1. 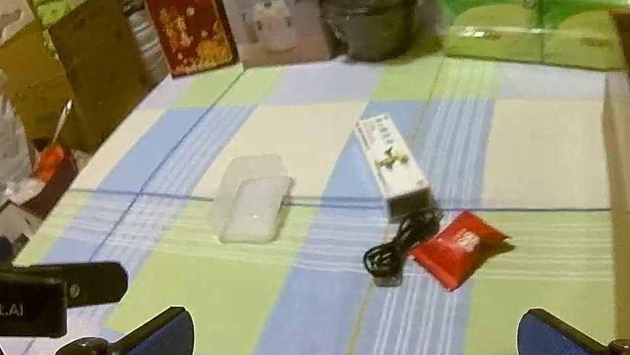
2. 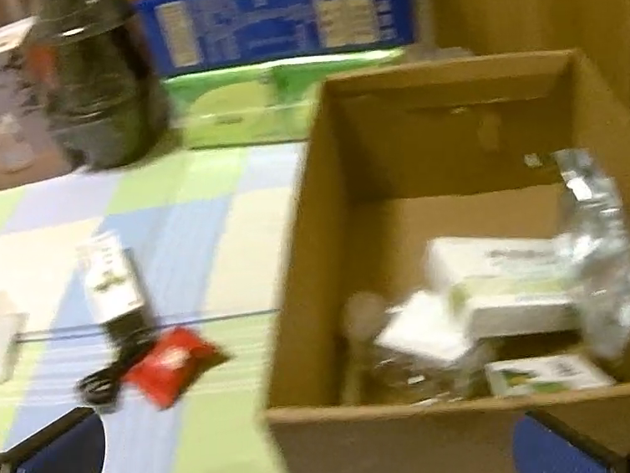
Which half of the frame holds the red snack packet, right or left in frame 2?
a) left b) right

a

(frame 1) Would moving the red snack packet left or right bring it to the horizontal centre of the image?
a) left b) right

a

